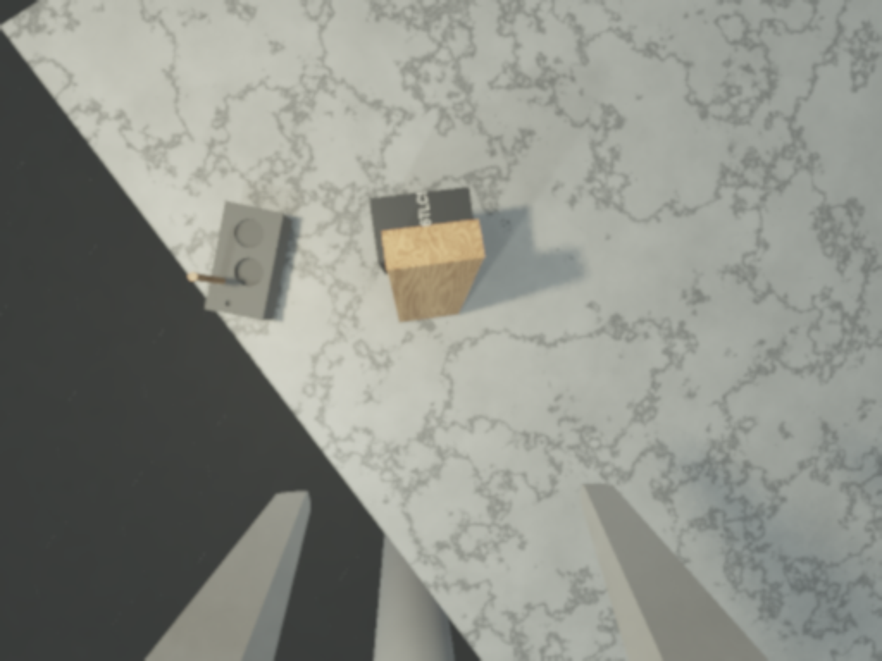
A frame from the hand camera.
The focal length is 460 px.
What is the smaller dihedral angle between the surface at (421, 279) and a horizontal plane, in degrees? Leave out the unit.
78
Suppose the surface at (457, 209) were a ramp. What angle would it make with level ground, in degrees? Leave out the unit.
0
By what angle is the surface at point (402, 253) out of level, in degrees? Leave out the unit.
12
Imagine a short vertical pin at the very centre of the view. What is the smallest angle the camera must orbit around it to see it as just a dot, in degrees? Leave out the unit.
5
